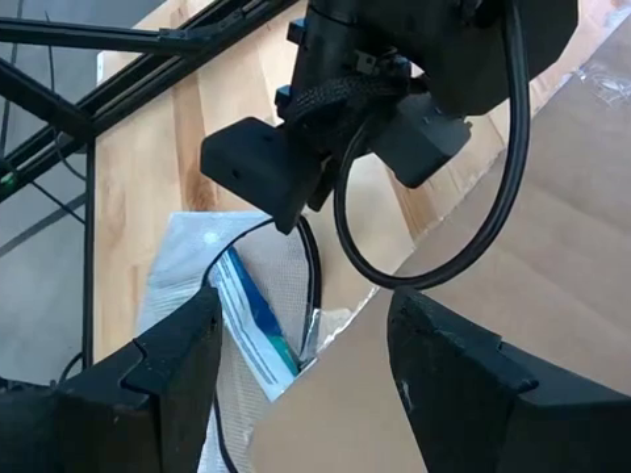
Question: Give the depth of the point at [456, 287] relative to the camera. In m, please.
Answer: about 0.211 meters

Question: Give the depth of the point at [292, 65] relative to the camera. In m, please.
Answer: about 0.489 meters

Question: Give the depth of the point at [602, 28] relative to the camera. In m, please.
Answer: about 0.350 meters

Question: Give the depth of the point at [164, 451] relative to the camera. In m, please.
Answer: about 0.061 meters

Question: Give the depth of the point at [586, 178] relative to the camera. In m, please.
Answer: about 0.203 meters

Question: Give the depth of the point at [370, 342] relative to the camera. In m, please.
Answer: about 0.225 meters

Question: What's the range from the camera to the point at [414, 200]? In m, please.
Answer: about 0.371 meters

